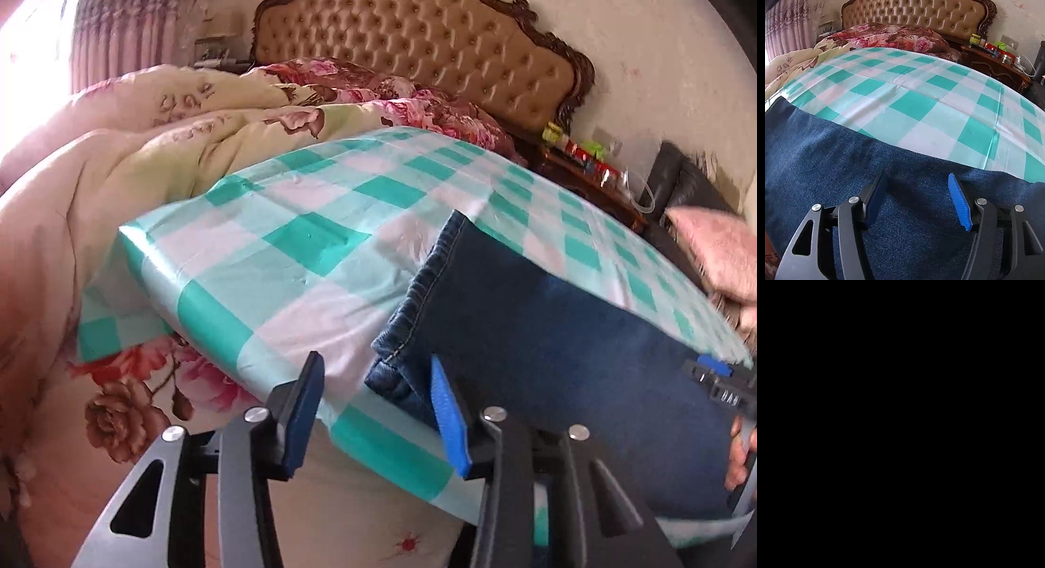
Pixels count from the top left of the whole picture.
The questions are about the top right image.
If I'm looking through this camera, how far away is the pants at (830, 161) in mm?

125 millimeters, roughly.

Find the distance between the wooden nightstand at (996, 62) and the camera. Answer in mm.

618 millimeters.

How far back from the lens is pixel (922, 180) in mm?

Approximately 114 millimeters.

Camera distance of pixel (946, 148) in mm?

Around 148 millimeters.

What is the range offset of pixel (869, 39) behind pixel (909, 181) in mm?

435 millimeters.

In this picture, how far from the camera is pixel (955, 183) in mm?

Approximately 89 millimeters.

How far back from the lens is pixel (898, 249) in mm?

Looks like 77 millimeters.

